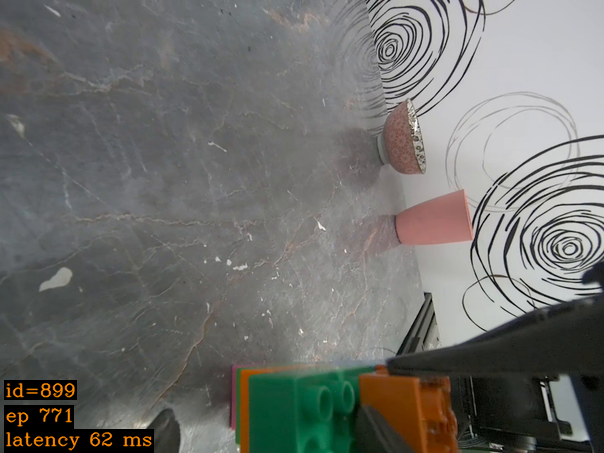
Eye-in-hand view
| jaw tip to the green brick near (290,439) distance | 1.5 centimetres |
